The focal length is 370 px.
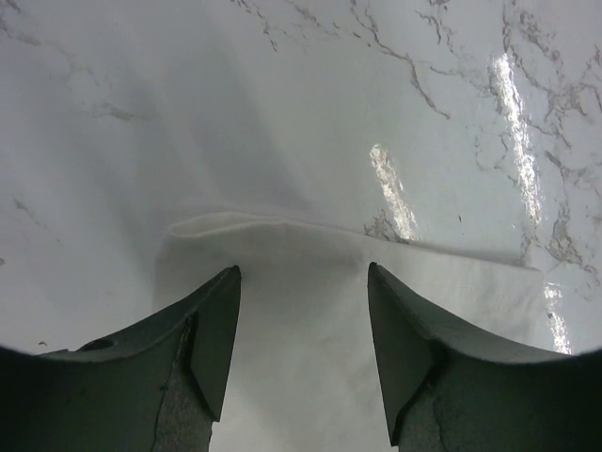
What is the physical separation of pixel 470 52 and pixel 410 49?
2.5 centimetres

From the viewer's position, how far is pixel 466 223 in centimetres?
16.4

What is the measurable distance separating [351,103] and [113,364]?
0.119m

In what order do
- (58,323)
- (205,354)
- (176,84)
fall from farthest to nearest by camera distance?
1. (58,323)
2. (176,84)
3. (205,354)

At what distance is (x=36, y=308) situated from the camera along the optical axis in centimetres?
14.5

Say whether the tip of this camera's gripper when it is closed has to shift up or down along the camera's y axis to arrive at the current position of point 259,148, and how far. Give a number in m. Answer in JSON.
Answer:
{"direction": "up", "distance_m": 0.048}

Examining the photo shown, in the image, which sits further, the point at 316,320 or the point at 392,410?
the point at 316,320

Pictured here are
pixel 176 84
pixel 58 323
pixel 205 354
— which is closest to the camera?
pixel 205 354

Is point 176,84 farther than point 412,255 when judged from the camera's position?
No

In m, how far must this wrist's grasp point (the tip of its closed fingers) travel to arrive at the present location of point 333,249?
0.018

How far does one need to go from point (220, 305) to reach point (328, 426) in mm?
111

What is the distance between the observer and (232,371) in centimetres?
16.9

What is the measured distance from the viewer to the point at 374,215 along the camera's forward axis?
0.155 metres

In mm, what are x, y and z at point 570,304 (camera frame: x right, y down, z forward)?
(136, 40, 188)

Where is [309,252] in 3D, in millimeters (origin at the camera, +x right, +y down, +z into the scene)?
(1, 11, 156)

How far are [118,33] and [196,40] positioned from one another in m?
0.025

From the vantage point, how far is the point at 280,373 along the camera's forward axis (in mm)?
173

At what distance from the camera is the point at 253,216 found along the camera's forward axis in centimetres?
14.7

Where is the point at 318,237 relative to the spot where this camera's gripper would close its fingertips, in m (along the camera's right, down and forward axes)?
(0.007, -0.014, 0.005)

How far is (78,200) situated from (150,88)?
1.94 inches

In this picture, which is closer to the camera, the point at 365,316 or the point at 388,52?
the point at 388,52

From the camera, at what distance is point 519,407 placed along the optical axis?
49 millimetres

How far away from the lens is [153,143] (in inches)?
5.25

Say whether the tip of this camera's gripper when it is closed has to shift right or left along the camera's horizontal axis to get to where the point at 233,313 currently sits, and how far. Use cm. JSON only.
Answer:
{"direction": "left", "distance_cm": 2.5}

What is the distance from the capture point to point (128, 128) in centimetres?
13.0

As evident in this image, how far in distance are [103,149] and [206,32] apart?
0.180 feet

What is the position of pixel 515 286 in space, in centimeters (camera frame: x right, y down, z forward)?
(10.2, 2.9, 17.8)
